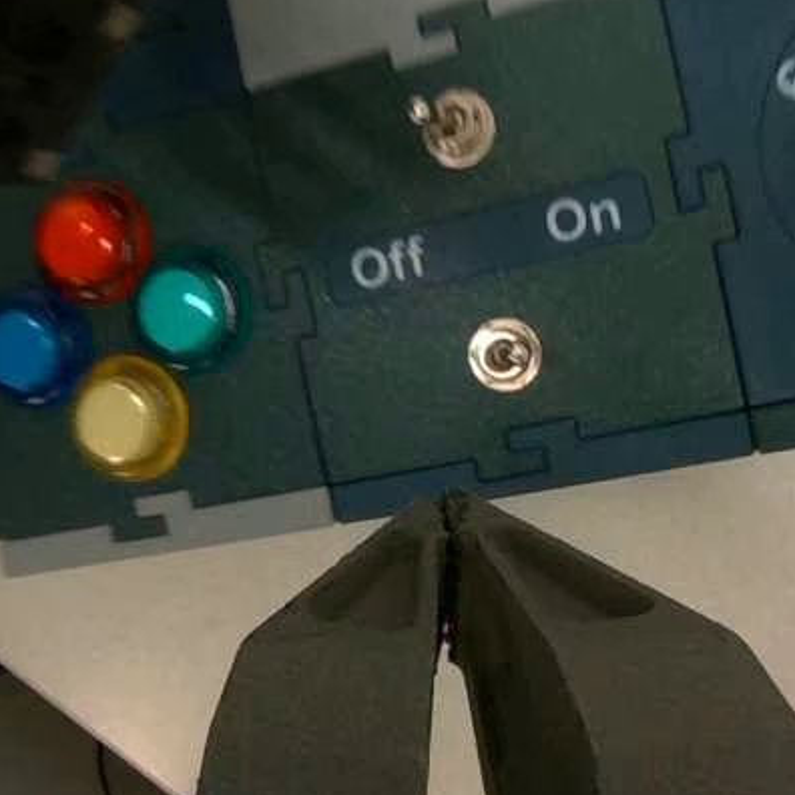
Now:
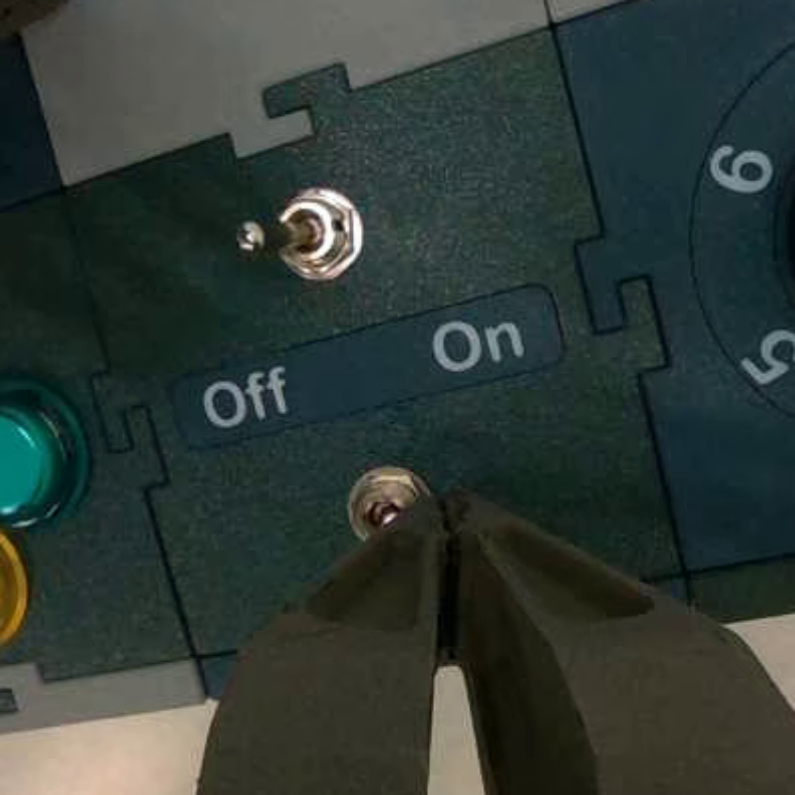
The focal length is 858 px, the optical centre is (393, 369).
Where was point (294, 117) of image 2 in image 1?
[442, 37]
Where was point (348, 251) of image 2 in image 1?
[481, 144]
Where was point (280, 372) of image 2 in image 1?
[418, 241]
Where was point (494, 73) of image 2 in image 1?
[606, 4]
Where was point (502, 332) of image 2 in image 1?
[604, 208]
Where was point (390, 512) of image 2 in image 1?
[505, 355]
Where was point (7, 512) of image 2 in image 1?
[178, 356]
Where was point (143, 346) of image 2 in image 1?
[304, 220]
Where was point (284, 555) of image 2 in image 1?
[411, 394]
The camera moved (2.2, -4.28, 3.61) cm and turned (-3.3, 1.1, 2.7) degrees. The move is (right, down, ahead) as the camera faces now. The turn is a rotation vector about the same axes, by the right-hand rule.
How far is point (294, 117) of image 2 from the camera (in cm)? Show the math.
Same point in image 1: (442, 37)
Lens distortion: small
Corrected for the turn = (442, 37) rotated by (3.3, -1.1, -2.7) degrees = (409, -23)
Parallax in y = -23 − 117 = -140 px
Pixels from centre = -23 − 369 = -392 px
Depth = (focal length × move down − pixels from centre × move ahead) ÷ parallax = (858 × (-4.28) − (-392) × 3.61) ÷ (-140) = (-3672.24 − (-1415.12)) ÷ (-140) = -2257.12 ÷ (-140) = 16.1 cm
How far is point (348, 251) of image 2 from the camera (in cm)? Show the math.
Same point in image 1: (481, 144)
Lens distortion: small
Corrected for the turn = (481, 144) rotated by (3.3, -1.1, -2.7) degrees = (454, 87)
Parallax in y = 87 − 251 = -164 px
Pixels from centre = 87 − 369 = -282 px
Depth = (focal length × move down − pixels from centre × move ahead) ÷ parallax = (858 × (-4.28) − (-282) × 3.61) ÷ (-164) = (-3672.24 − (-1018.02)) ÷ (-164) = -2654.22 ÷ (-164) = 16.2 cm
